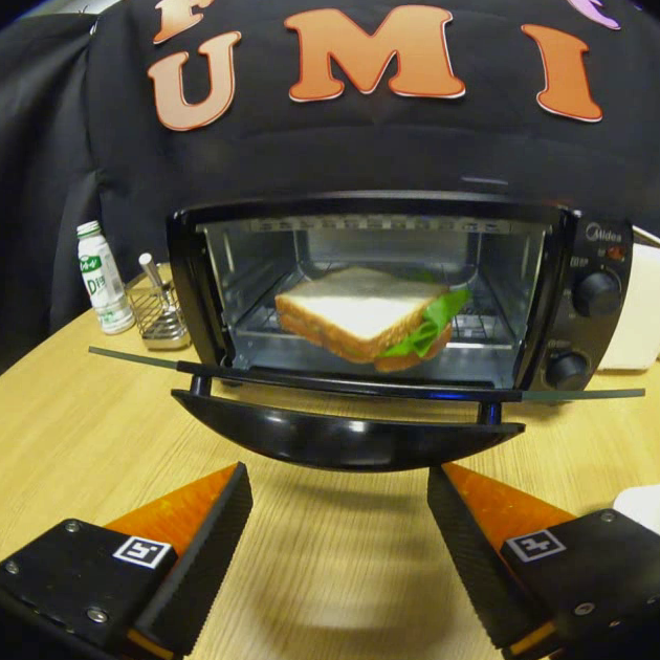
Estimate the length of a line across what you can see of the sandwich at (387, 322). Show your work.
Actual span ≈ 12.8 cm
Edges: (275, 298), (450, 336)
Apparent span = √((450 − 275)² + (336 − 298)²) = 179 px
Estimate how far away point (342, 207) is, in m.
0.185
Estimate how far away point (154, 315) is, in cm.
42.4
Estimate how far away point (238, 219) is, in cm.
20.7
